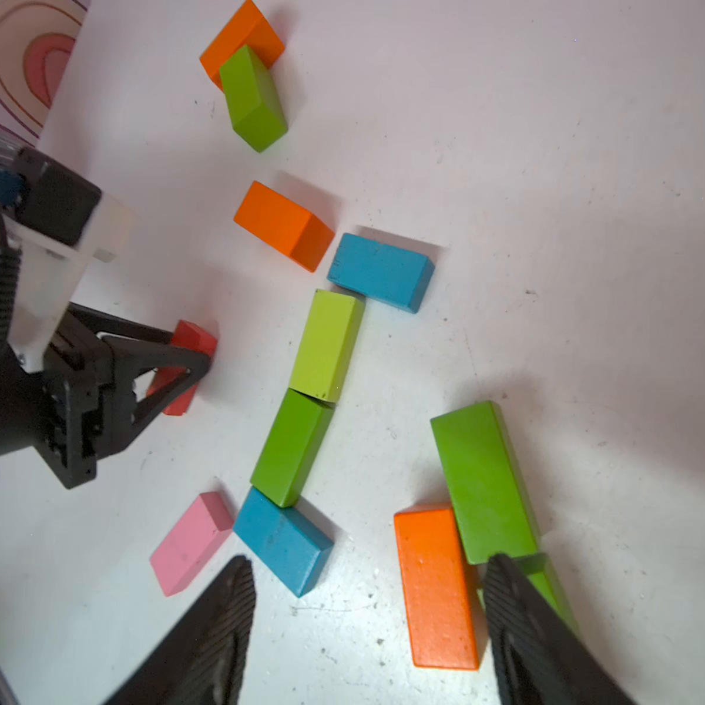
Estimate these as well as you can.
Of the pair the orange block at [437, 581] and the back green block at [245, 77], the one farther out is the back green block.
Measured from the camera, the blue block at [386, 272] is 22.7 centimetres away.
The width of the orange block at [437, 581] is 3.1 centimetres.
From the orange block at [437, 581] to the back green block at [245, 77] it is 32.7 centimetres.
